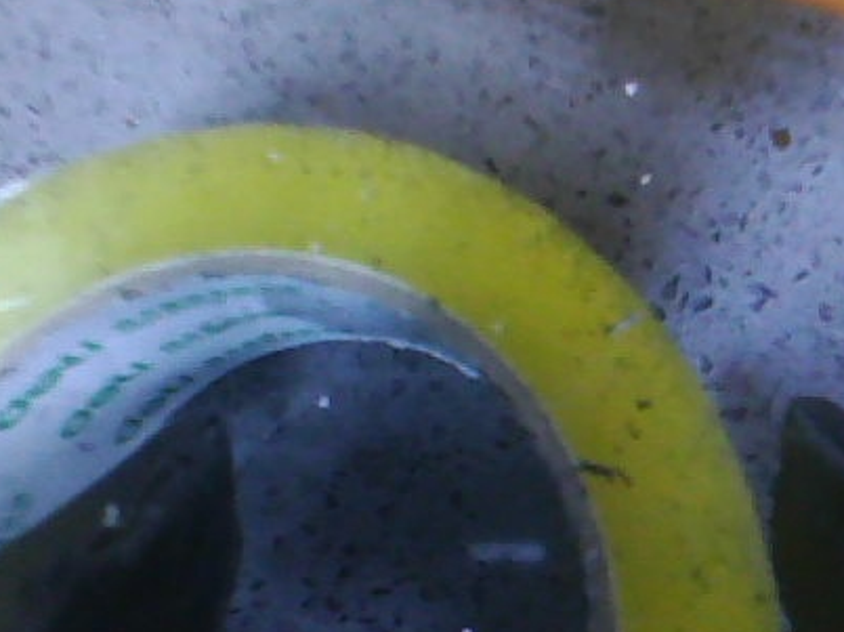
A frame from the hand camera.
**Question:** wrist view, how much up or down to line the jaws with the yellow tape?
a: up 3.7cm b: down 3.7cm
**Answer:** a

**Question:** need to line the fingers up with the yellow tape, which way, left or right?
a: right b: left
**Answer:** b

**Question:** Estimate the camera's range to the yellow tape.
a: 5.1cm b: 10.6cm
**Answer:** b

